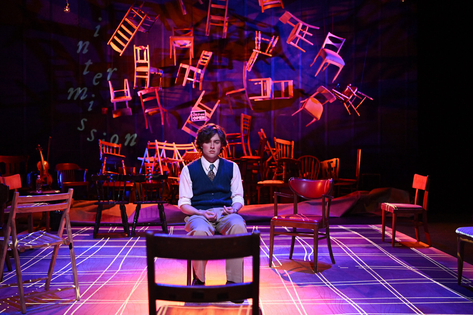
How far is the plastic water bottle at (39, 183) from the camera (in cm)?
483.6
